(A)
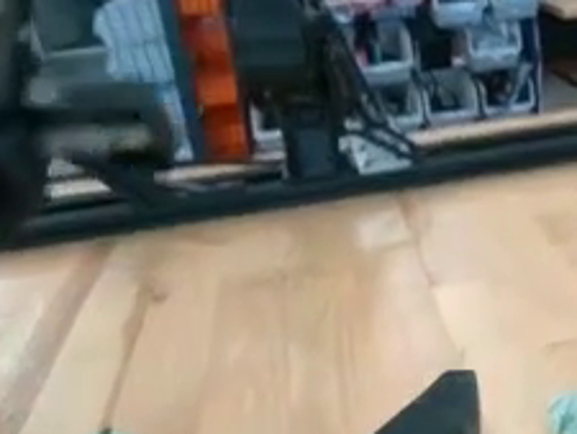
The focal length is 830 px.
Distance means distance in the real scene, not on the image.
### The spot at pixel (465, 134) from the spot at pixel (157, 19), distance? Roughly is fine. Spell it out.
two hundred forty centimetres

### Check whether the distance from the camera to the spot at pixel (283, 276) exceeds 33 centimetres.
yes

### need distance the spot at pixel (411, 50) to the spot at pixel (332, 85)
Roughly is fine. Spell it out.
one hundred ninety-one centimetres

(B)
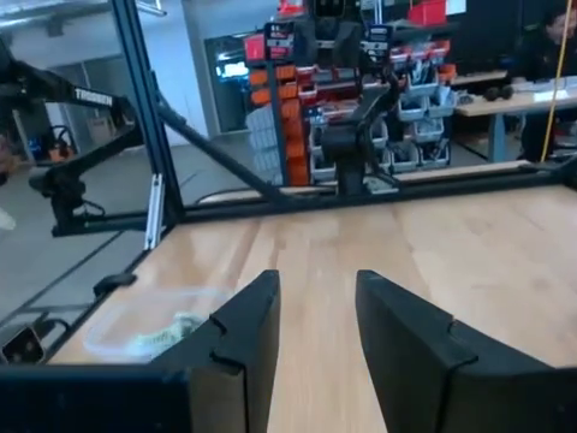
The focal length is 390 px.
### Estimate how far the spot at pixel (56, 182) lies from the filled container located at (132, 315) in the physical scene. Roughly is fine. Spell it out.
forty-one centimetres

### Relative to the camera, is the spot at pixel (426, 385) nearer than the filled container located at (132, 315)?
yes

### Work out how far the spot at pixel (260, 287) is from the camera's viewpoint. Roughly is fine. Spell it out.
nine centimetres

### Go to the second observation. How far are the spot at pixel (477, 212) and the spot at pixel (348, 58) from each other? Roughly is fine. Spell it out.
thirty-one centimetres

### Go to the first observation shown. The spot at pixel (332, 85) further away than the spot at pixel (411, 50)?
no

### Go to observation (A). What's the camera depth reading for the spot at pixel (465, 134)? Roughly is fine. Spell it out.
eighty-two centimetres

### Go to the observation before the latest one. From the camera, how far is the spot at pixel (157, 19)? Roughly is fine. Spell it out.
three hundred seven centimetres

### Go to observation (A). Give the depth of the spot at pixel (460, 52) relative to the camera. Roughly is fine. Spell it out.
two hundred fifty-two centimetres

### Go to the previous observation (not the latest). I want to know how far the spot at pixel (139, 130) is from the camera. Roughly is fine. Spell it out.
thirty-seven centimetres

